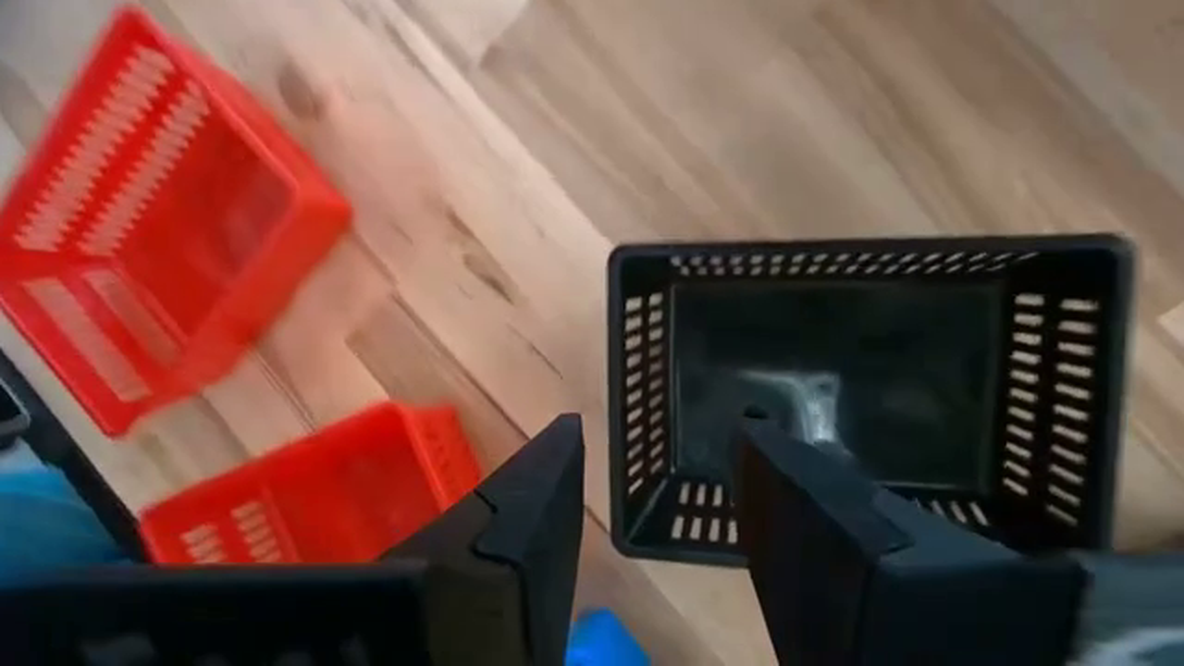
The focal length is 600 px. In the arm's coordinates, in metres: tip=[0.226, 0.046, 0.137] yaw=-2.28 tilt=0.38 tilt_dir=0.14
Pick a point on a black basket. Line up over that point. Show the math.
Black basket: at (870, 400)
Where the gripper would land: (729, 340)
Offset right in the image ~ 0.056 m
Offset up in the image ~ -0.023 m
Image right, in the arm's axes = (cos(yaw), sin(yaw)) = (cos(-2.28), sin(-2.28)) = (-0.651, -0.759)
Image up, in the arm's axes = (-sin(yaw), cos(yaw)) = (0.759, -0.651)
Move = offset right * image right + offset up * image up = 0.056 * (-0.651, -0.759) + (-0.023) * (0.759, -0.651) = (-0.054, -0.028) m
Target = tip + move = (0.226, 0.046) + (-0.054, -0.028) = (0.172, 0.018) m
Length of the move = sqrt((-0.054)**2 + (-0.028)**2) = 0.061 m
Lined up already (within 0.02 m)? 0.061 >= 0.02, so no
